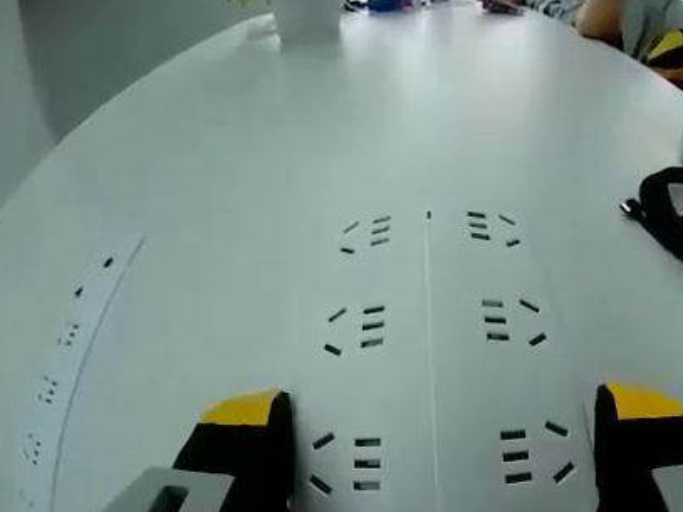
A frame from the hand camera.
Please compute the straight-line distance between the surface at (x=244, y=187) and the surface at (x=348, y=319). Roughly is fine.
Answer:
about 0.17 metres
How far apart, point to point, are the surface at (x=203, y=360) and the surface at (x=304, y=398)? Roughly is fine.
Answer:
about 0.08 metres
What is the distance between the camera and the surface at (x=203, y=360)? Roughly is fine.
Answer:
about 0.15 metres
